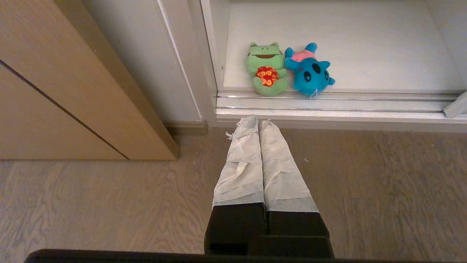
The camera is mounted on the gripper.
How much jaw opening does the plush toy at pixel x=265, y=57 require? Roughly is fine.
107 millimetres
Check the length of the plush toy at pixel x=265, y=57. Roughly is fine.
160 millimetres
Distance between the pink torso at pixel x=304, y=54 and the plush toy at pixel x=265, y=57 please
Roughly is fine.
121 millimetres
